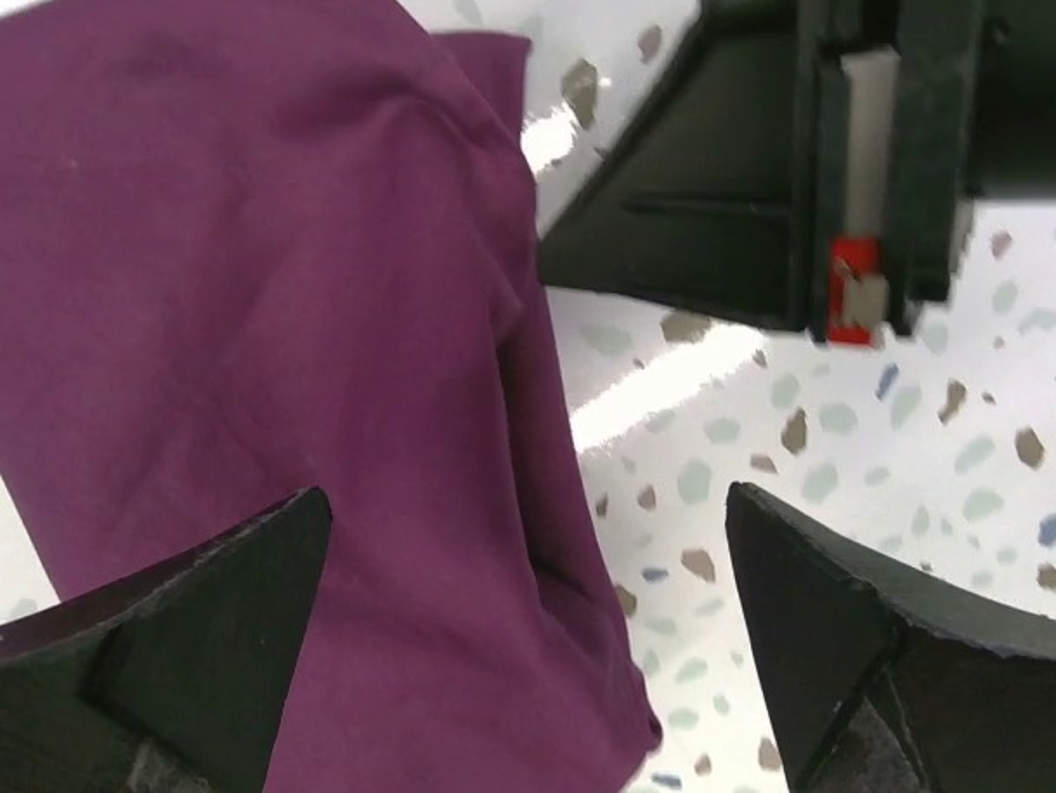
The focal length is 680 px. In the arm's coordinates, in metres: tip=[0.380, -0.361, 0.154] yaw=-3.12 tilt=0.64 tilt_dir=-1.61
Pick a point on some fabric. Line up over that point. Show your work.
Fabric: pixel (271, 290)
Going straight down, the gripper lands at: (526, 397)
Offset right in the picture: about -0.077 m
Offset up in the picture: about 0.039 m
Picture right, in the arm's axes = (cos(yaw), sin(yaw)) = (cos(-3.12), sin(-3.12)) = (-1.000, -0.022)
Picture up, in the arm's axes = (-sin(yaw), cos(yaw)) = (0.022, -1.000)
Move = offset right * picture right + offset up * picture up = -0.077 * (-1.000, -0.022) + 0.039 * (0.022, -1.000) = (0.078, -0.037) m
New position = tip + move = (0.380, -0.361) + (0.078, -0.037) = (0.458, -0.398) m
Distance to move = sqrt(0.078^2 + (-0.037)^2) = 0.086 m
Already lined up (within 0.02 m)? 0.086 >= 0.02, so no
